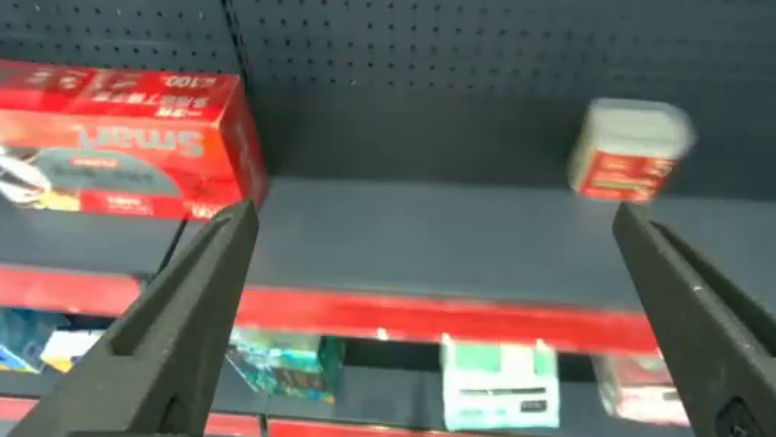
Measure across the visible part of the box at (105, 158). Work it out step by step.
Real size ≈ 13.7 cm
Edges: (102, 213), (112, 69)
Apparent size = √((112 − 102)² + (213 − 69)²) = 144 px
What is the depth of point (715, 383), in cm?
9.1
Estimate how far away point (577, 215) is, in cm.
46.2
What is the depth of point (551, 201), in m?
0.476
